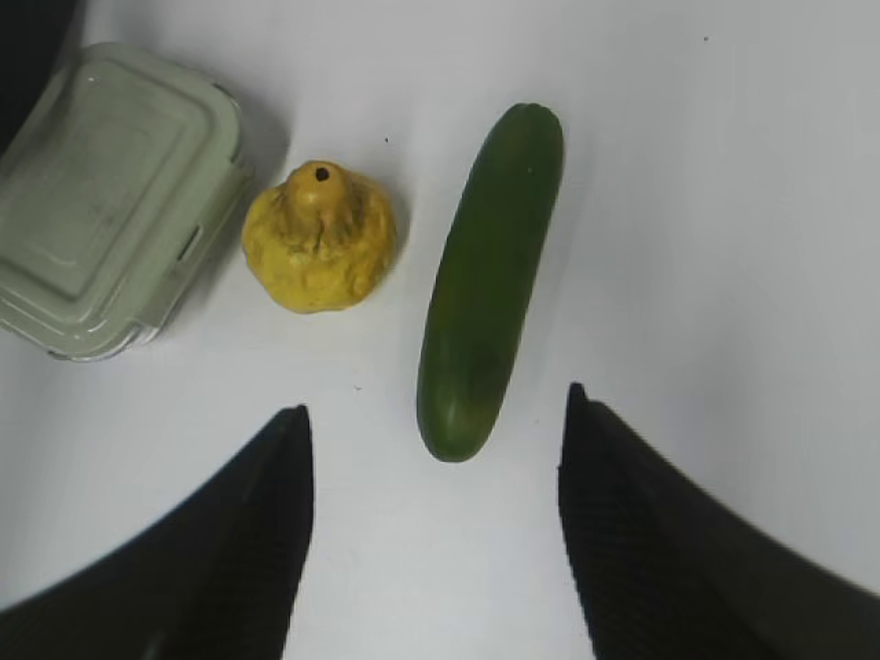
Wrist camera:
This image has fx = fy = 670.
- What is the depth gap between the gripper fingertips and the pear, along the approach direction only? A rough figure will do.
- 18 centimeters.
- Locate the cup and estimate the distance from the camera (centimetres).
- I can't find the cup in this picture.
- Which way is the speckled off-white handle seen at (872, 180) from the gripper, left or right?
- I can't spot any speckled off-white handle.
